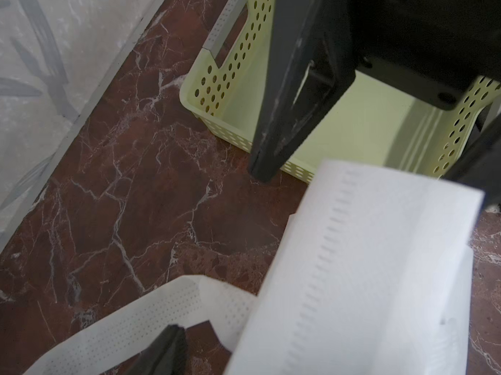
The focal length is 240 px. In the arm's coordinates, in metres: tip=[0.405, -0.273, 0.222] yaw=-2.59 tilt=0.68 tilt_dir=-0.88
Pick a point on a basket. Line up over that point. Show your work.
Basket: pixel (381, 128)
Where the gripper would land: (258, 336)
Error right in the picture ~ 0.136 m
Error up in the picture ~ 0.176 m
Picture right, in the arm's axes = (cos(yaw), sin(yaw)) = (cos(-2.59), sin(-2.59)) = (-0.852, -0.524)
Picture up, in the arm's axes = (-sin(yaw), cos(yaw)) = (0.524, -0.852)
Move = error right * picture right + error up * picture up = 0.136 * (-0.852, -0.524) + 0.176 * (0.524, -0.852) = (-0.024, -0.221) m
New position = tip + move = (0.405, -0.273) + (-0.024, -0.221) = (0.381, -0.494) m
Length of the move = sqrt((-0.024)**2 + (-0.221)**2) = 0.222 m
Lined up already (within 0.02 m)? 0.222 >= 0.02, so no
